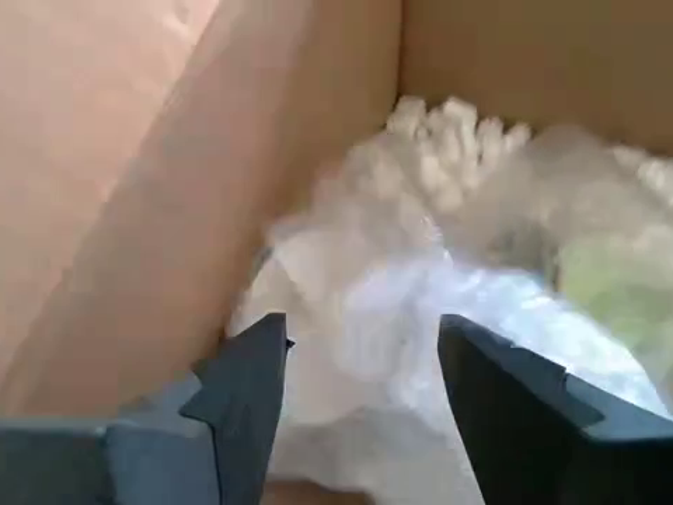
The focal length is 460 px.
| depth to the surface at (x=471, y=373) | 3.4 in |
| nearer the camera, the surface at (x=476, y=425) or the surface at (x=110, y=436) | the surface at (x=110, y=436) |
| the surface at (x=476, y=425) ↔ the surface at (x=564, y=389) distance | 0.9 in |
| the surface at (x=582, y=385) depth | 2.7 in |
